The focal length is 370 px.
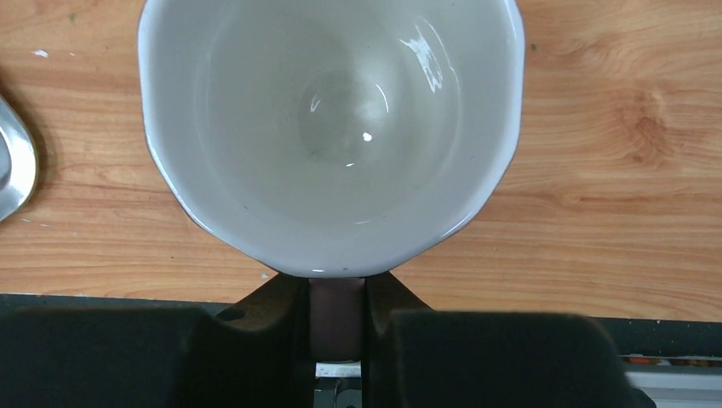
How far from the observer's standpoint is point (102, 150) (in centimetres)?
19.8

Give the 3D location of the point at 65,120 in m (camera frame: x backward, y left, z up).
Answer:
(-0.194, 0.156, 0.044)

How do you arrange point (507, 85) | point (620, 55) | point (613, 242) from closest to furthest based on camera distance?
point (507, 85) < point (620, 55) < point (613, 242)

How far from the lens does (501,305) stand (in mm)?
218

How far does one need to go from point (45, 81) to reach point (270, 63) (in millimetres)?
166

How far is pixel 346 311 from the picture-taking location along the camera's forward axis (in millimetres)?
95

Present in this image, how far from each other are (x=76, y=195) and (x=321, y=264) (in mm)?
190

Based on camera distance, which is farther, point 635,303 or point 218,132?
point 635,303

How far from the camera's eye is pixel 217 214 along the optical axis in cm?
8.2

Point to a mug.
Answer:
[332,127]

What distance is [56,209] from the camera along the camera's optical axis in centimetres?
20.5

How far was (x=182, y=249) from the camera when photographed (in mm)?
210

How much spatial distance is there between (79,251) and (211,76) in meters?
0.184

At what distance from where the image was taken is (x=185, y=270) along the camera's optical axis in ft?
0.700

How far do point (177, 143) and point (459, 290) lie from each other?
0.179 m

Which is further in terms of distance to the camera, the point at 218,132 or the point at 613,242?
the point at 613,242

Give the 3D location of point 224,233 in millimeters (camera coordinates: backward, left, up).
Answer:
(-81, 29, -7)

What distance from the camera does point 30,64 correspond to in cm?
18.8
